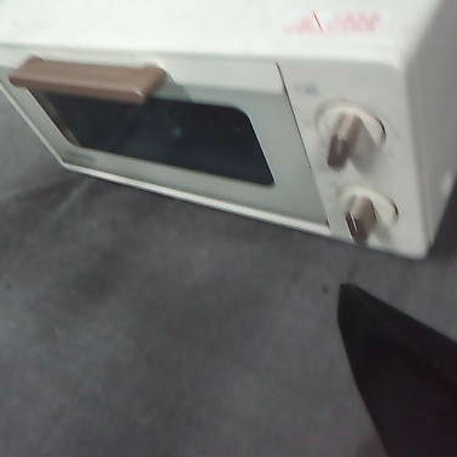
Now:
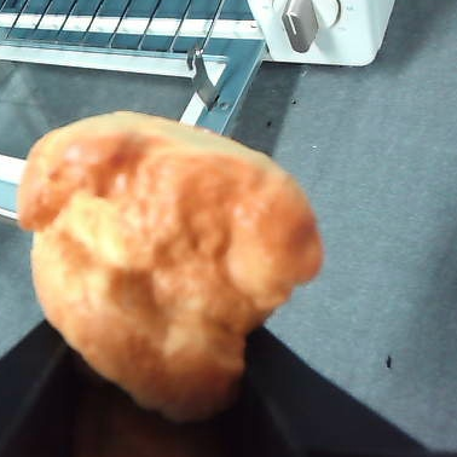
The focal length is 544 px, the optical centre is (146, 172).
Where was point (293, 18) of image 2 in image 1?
[355, 218]
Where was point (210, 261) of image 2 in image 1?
out of view
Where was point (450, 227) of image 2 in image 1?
out of view
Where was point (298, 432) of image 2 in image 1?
on the gripper
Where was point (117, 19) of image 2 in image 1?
[196, 176]
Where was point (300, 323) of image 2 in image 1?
out of view
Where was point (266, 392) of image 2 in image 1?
on the gripper
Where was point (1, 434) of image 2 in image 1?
on the gripper
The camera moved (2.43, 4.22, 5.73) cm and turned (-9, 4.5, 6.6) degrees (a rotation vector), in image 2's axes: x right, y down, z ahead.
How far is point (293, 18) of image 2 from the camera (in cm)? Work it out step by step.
Same point in image 1: (355, 218)
Lens distortion: small
Without the rotation = (355, 218) rotated by (9, -4.5, -6.6) degrees = (307, 111)
Shift in y = 111 - 18 = 93 px
Pixels from centre = 111 - 172 = -61 px
Depth = (focal length * move down - pixels from centre * move ahead) / shift = (544 * 4.22 - (-61) * 5.73) / 93 = (2295.68 - (-349.53)) / 93 = 2645.21 / 93 = 28.4 cm
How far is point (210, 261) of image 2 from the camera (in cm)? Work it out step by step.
Same point in image 1: out of view, so can't triangulate
Depth by eye: about 8.2 cm
